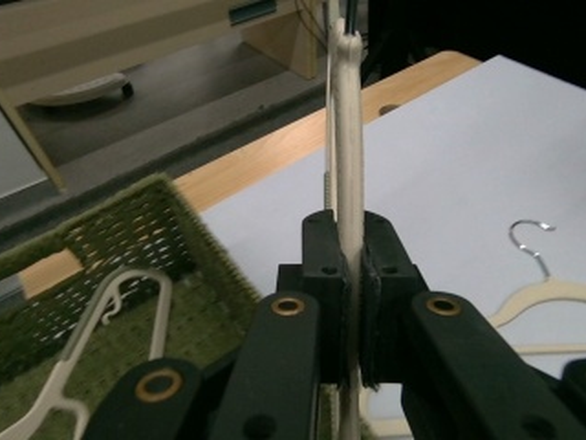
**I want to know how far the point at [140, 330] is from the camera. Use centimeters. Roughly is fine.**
36

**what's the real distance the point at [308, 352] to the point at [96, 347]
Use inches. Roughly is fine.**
14

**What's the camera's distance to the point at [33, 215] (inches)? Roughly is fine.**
53

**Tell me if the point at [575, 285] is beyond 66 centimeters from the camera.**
No.

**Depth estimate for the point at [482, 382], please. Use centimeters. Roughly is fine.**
5

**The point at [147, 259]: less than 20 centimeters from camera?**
No.

